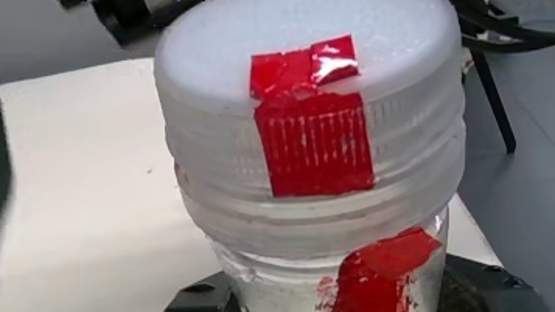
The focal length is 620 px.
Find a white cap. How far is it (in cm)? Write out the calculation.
Pixel: (401, 27)
Edges: (167, 133), (462, 96)
Apparent size = sqrt((462 - 167)**2 + (133 - 96)**2) = 297 px
True size ~ 3.3 cm
Depth = focal length * true size / apparent size = 620 * 3.3 / 297 = 6.9 cm
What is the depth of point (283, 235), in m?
0.067
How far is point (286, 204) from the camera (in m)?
0.065
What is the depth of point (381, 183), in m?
0.064
